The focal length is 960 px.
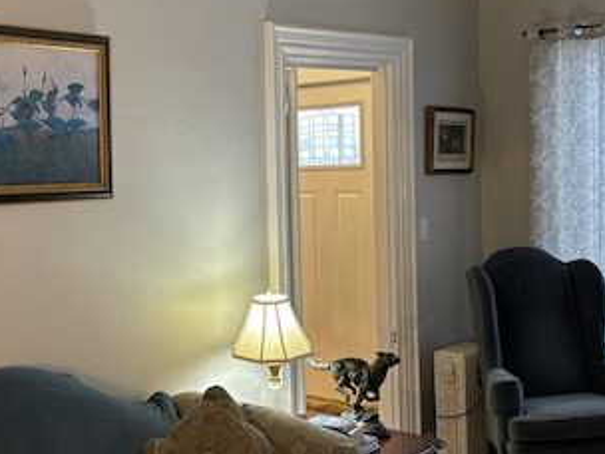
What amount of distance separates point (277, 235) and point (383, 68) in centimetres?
111

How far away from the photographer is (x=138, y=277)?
333 cm

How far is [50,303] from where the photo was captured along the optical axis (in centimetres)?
305

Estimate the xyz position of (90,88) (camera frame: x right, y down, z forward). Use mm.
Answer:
(-709, -462, 3131)

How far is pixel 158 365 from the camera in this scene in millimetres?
3396

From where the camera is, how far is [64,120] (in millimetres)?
3057

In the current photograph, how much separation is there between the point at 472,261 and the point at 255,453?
2.54 m

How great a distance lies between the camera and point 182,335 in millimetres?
3481

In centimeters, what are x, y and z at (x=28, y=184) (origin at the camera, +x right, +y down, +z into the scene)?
(-87, -14, 296)

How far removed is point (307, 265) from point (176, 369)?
239 cm

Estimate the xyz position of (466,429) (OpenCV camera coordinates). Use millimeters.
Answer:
(752, 933, 4549)

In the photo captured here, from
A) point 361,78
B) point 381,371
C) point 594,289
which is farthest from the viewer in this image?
point 361,78

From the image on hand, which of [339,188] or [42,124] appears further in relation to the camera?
[339,188]

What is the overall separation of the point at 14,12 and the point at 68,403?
1.22 meters

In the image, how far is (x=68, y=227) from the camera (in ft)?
10.2

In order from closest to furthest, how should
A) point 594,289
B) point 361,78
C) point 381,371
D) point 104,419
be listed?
point 104,419
point 381,371
point 594,289
point 361,78

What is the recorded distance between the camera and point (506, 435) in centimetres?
408

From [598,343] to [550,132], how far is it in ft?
3.41

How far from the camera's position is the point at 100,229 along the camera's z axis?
320 centimetres

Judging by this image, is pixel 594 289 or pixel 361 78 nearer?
pixel 594 289

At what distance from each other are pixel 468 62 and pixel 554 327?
1432 millimetres

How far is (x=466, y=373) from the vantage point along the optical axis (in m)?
4.55

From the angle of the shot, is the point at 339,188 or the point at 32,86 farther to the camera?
the point at 339,188
